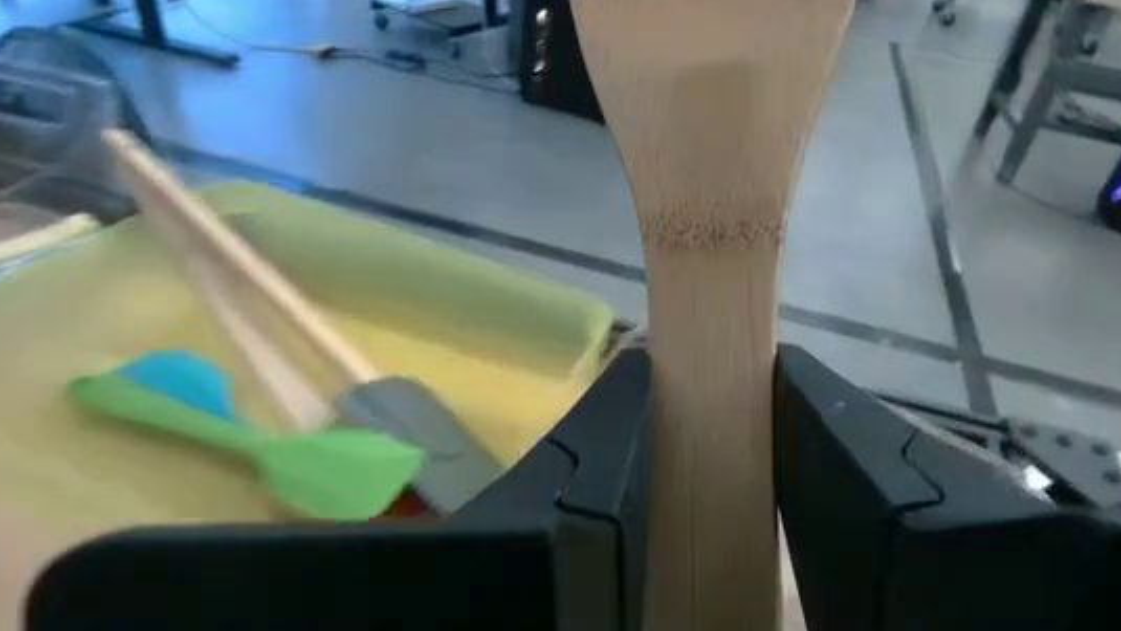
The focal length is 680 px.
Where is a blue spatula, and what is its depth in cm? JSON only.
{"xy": [172, 380], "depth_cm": 34.1}
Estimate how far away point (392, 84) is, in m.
2.818
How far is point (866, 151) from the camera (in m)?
2.926
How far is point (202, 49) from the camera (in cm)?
279.1
